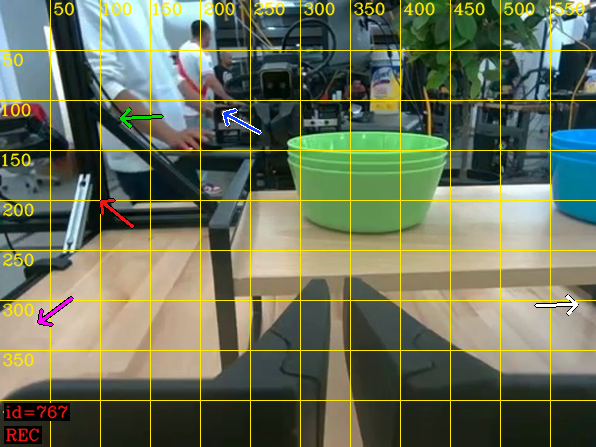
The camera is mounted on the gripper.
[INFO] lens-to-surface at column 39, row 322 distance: 45 cm.
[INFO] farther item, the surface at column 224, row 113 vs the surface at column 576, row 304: The surface at column 224, row 113.
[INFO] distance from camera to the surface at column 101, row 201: 73 cm.
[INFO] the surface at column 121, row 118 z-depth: 71 cm.
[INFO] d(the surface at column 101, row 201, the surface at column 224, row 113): 32 cm.
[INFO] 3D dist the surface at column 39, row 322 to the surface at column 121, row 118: 40 cm.
